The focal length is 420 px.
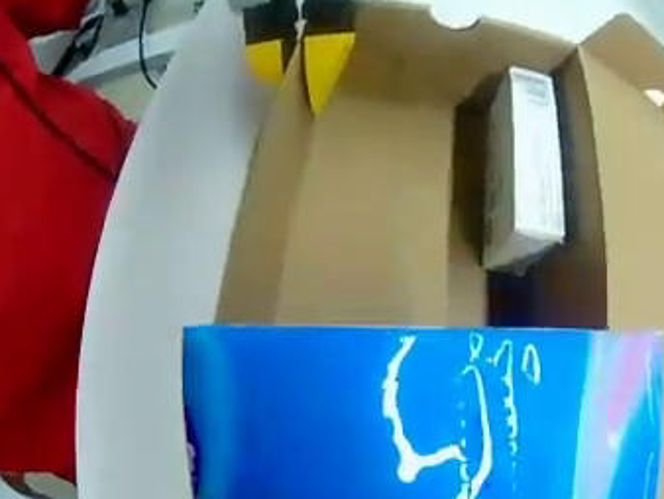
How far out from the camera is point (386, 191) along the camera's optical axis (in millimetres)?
263

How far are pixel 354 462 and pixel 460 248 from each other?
210 millimetres

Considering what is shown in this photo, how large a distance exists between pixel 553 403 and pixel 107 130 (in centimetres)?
36.9

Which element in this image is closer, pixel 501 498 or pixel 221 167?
pixel 501 498

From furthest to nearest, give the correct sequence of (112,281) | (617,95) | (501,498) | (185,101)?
(185,101)
(112,281)
(617,95)
(501,498)

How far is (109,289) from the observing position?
0.25m

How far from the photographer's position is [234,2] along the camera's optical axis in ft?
0.62

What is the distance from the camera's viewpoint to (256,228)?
0.19 m

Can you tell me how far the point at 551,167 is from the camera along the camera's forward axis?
0.637 ft

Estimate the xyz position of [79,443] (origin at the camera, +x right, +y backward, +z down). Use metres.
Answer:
(-0.178, -0.219, 0.114)

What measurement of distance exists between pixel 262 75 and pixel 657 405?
0.22 metres

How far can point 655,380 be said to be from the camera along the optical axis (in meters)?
0.06

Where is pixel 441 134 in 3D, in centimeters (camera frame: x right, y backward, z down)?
(7.3, -27.9, -8.3)

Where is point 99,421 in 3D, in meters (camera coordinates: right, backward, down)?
(-0.159, -0.223, 0.099)

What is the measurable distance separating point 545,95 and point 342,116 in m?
0.14

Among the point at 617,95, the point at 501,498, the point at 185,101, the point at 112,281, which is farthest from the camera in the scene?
the point at 185,101

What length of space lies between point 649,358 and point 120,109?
531 millimetres

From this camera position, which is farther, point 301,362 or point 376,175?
point 376,175

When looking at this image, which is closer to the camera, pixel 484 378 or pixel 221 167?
pixel 484 378

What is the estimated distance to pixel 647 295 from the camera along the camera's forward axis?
5.99 inches

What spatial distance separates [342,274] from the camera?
0.802 feet

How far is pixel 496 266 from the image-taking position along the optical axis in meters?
0.23

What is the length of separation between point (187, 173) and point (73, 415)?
0.693ft
